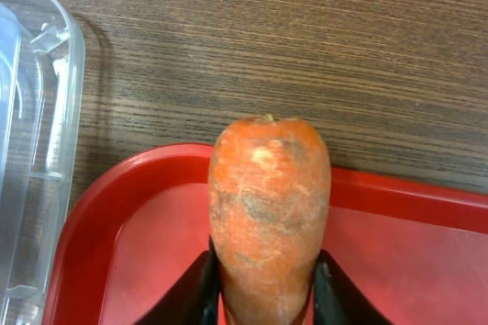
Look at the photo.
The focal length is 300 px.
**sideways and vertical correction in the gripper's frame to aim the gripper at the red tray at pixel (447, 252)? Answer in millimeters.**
79 mm to the right, 20 mm down

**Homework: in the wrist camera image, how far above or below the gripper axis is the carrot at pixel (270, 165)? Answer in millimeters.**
38 mm up

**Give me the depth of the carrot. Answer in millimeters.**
76 mm

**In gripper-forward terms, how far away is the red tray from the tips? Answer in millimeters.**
27 mm

